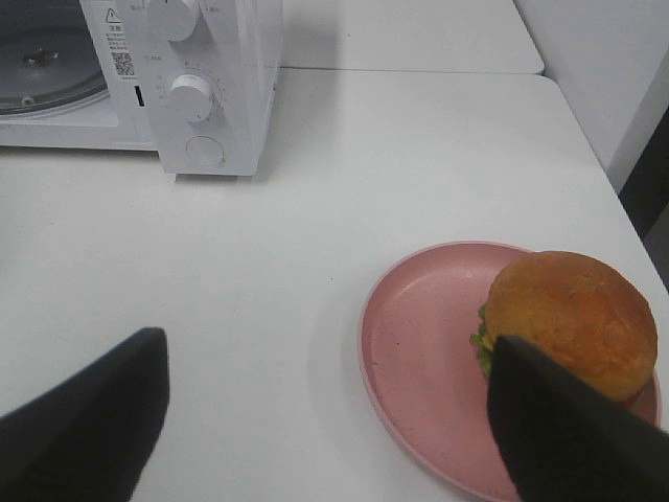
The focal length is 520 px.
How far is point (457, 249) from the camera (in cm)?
44.2
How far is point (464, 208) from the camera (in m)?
0.51
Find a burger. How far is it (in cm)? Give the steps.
Location: (570, 313)
Edge pixels: (482, 306), (656, 340)
Apparent size = √((656 − 482)² + (340 − 306)²) = 177 px
Actual size ≈ 10.2 cm
Depth = focal length × actual size / apparent size = 520 × 10.2 / 177 = 30.0 cm
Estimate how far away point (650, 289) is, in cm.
45.1
